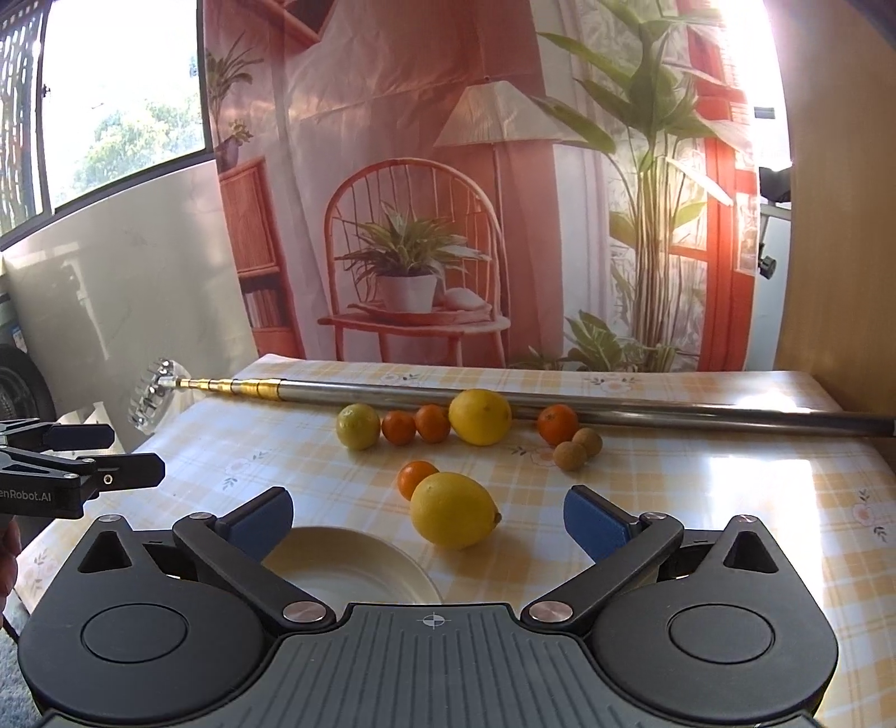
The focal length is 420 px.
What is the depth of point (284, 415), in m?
0.515
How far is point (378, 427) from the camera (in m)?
0.424
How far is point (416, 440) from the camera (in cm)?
43.0
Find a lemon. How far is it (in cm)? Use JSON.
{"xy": [454, 508], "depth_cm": 27.4}
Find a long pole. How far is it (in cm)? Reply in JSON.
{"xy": [616, 407], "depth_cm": 39.1}
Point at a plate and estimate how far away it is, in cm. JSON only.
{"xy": [359, 566], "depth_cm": 27.7}
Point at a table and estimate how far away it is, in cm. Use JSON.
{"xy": [700, 504], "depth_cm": 28.3}
